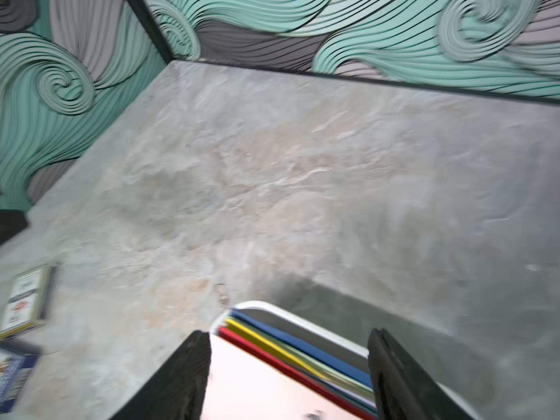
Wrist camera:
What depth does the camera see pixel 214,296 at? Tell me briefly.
About 317mm.
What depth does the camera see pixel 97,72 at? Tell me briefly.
About 569mm.
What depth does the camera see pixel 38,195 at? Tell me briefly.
About 530mm.
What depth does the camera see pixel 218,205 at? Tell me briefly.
About 390mm.
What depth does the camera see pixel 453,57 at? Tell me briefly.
About 391mm.
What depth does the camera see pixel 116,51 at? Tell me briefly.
About 589mm.
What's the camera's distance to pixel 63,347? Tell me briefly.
Roughly 339mm from the viewpoint.
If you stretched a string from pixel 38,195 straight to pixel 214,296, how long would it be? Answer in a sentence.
My estimate is 512mm.
